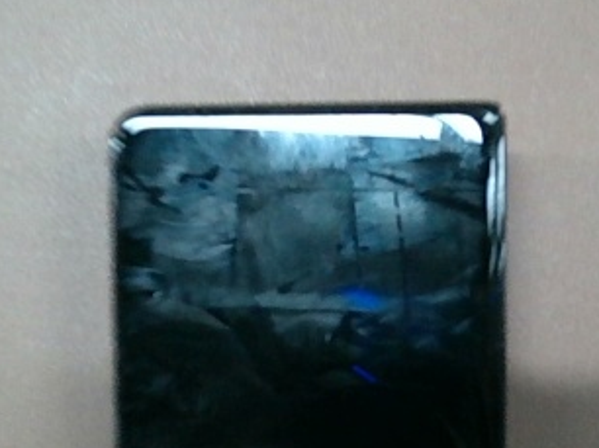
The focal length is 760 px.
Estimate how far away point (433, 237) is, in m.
0.13
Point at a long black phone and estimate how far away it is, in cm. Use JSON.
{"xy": [306, 405], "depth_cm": 13.6}
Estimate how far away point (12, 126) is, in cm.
15.9
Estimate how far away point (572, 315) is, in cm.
16.1
